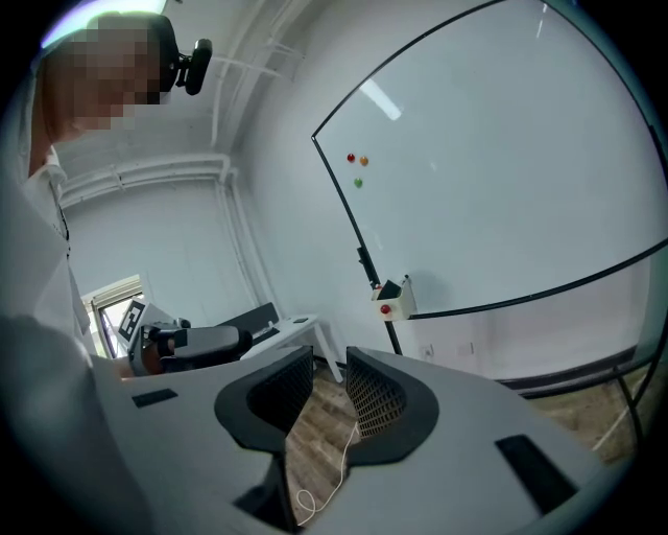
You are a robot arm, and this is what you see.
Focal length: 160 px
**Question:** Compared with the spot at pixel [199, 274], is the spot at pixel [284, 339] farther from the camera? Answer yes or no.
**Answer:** No.

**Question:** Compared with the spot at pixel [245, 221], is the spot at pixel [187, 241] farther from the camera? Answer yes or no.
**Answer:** No.

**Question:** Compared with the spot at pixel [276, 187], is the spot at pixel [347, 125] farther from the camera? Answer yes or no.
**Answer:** No.

